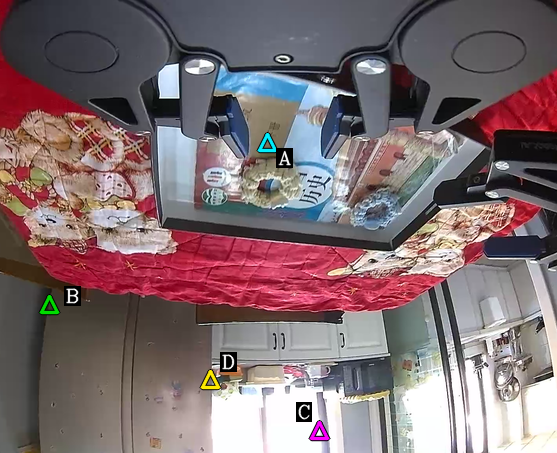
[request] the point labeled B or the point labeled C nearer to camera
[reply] The point labeled B.
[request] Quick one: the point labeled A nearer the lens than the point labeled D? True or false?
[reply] True.
